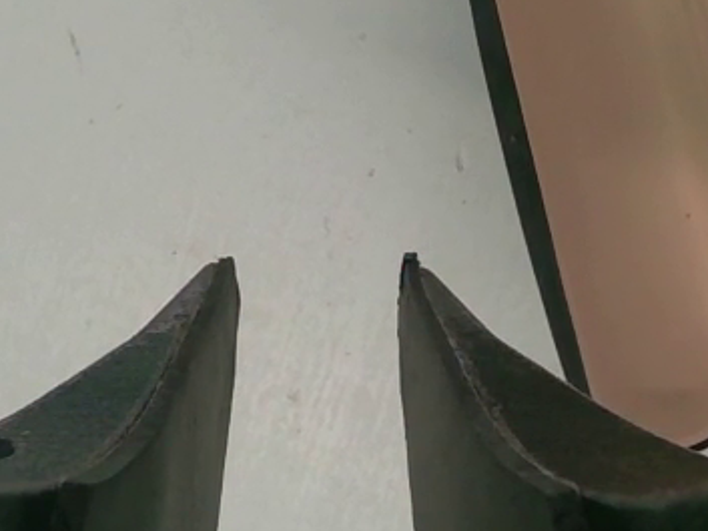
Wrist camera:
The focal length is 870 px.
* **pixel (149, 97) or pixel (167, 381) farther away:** Pixel (149, 97)
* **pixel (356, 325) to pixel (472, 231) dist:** 1.8 inches
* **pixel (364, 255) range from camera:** 10.5 inches
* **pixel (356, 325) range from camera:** 10.6 inches
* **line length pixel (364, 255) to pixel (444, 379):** 6.6 inches
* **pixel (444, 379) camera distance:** 3.9 inches
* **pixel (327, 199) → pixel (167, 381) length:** 6.9 inches
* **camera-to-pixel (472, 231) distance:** 10.1 inches
